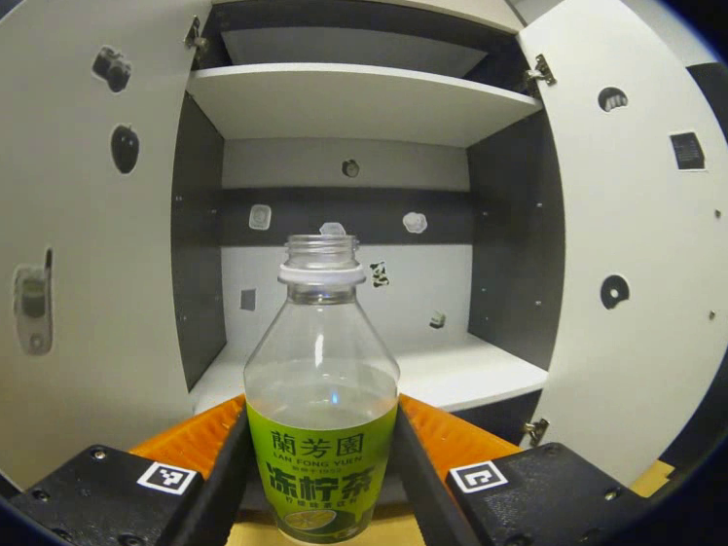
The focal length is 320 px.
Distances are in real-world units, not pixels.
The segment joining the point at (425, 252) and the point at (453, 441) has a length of 0.498 m.
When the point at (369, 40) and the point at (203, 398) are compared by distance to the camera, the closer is the point at (203, 398).
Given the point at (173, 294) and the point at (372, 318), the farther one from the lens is the point at (372, 318).
